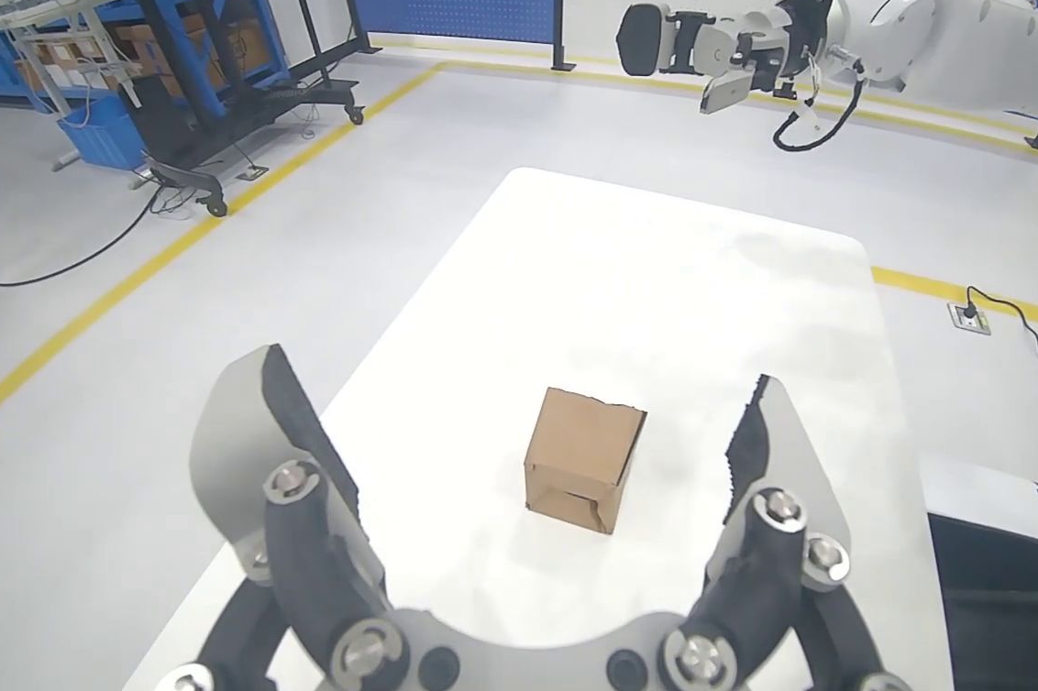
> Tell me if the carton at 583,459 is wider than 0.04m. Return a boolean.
true
